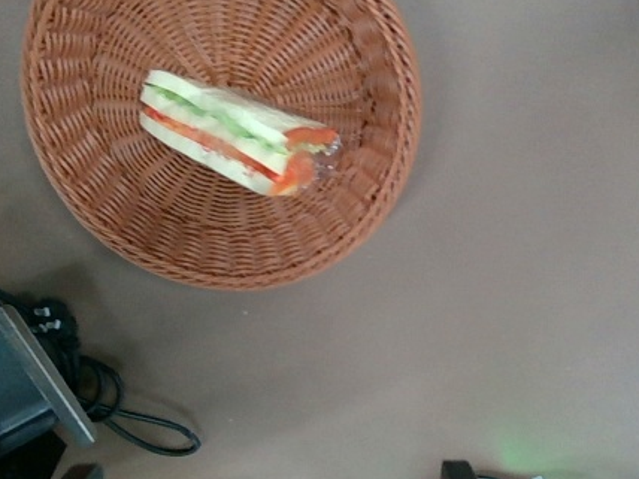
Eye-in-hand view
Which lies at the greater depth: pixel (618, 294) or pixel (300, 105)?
pixel (618, 294)

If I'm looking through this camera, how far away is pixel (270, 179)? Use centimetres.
38.7

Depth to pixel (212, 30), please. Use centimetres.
45.4

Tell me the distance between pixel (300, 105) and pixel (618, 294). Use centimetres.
38.4

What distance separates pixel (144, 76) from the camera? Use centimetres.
46.4

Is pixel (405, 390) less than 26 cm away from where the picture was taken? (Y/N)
N

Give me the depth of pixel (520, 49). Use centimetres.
47.8

